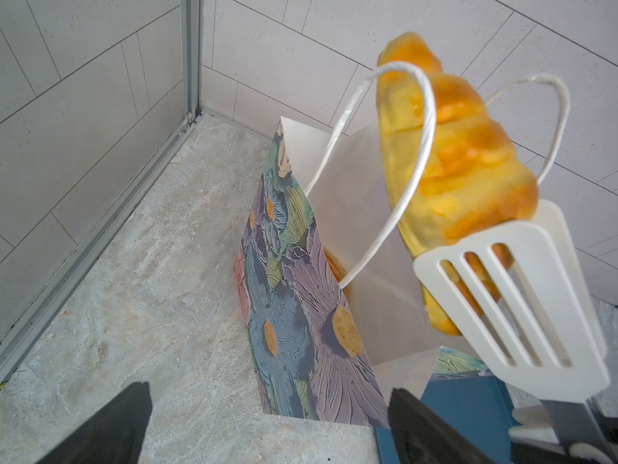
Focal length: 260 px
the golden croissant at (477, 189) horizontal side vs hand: Right.
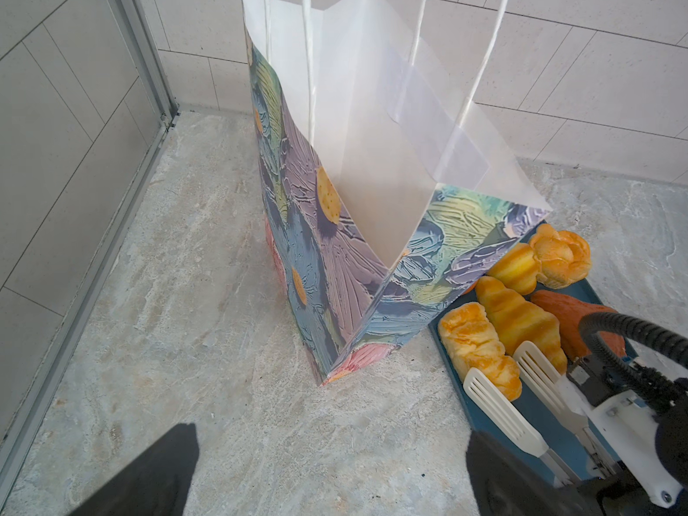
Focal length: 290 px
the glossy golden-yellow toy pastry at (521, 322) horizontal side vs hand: Right.
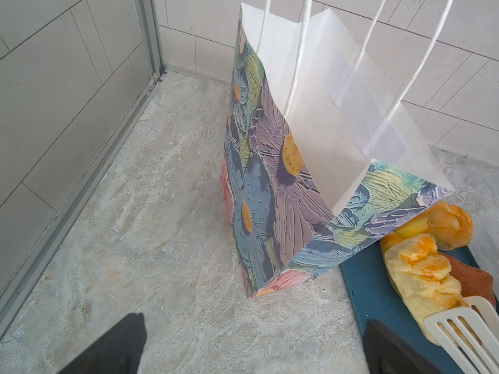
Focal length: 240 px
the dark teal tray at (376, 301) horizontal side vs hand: Right.
